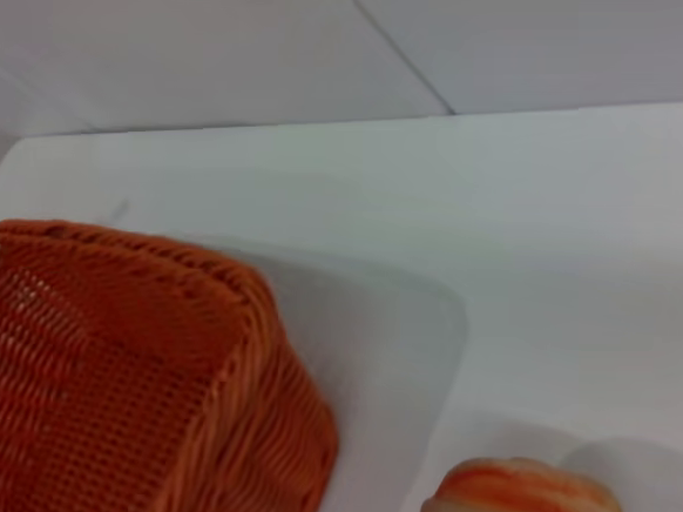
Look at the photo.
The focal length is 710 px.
<question>40 centimeters: is pixel 644,348 farther than that from the camera? True or false?</question>
<answer>false</answer>
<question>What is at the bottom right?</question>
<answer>A rounded orange and whitish object, partly cut off</answer>
<question>How long would a straight line from the basket at pixel 120,379 to pixel 115,25 be, in cm? Tell me briefly.</question>
<answer>Looks like 20.6 centimeters.</answer>
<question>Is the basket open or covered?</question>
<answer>The basket is open at the top.</answer>
<question>depth from camera for the basket at pixel 120,379
In cm, please. Tell me briefly.</question>
<answer>I'd say 41.2 centimeters.</answer>
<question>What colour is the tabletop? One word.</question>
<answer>White</answer>
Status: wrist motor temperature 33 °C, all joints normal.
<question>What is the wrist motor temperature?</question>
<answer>The wrist motor temperature is 33 °C.</answer>
